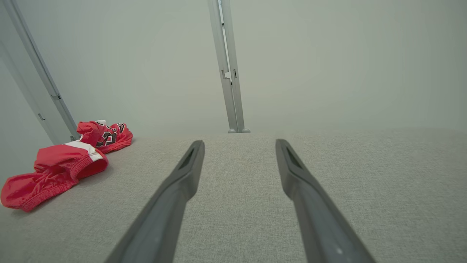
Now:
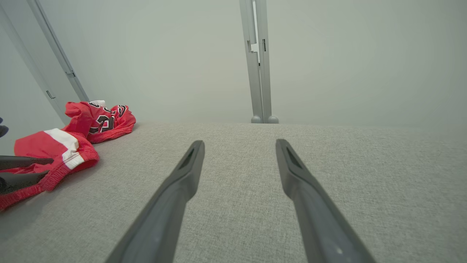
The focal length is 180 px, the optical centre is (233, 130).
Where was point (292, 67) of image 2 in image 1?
[257, 89]
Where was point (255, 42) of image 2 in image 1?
[228, 71]
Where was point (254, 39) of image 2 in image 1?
[227, 68]
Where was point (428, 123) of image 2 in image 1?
[359, 127]
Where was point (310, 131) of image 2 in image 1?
[267, 135]
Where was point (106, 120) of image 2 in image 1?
[110, 136]
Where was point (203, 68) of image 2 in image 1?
[186, 91]
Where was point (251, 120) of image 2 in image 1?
[228, 132]
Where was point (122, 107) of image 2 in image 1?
[121, 125]
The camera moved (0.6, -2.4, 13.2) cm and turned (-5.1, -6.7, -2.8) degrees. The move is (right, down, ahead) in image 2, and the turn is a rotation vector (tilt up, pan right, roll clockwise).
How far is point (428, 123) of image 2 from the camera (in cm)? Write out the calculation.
Same point in image 1: (359, 127)
Lens distortion: too large to triangulate
Depth ≈ 50.1 cm
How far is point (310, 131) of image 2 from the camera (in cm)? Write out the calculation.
Same point in image 1: (267, 135)
Lens distortion: small
Corrected for the turn = (267, 135) rotated by (5.1, 6.7, 2.8) degrees = (290, 121)
Disparity in x = 290 - 310 = -20 px
Pixels from centre = 290 - 233 = 57 px
Depth = (focal length × move right - pixels from centre × move ahead) / disparity = (180 × 0.6 - 57 × 13.2) / (-20) = (108 - 752.4) / (-20) = -644.4 / (-20) = 32.2 cm
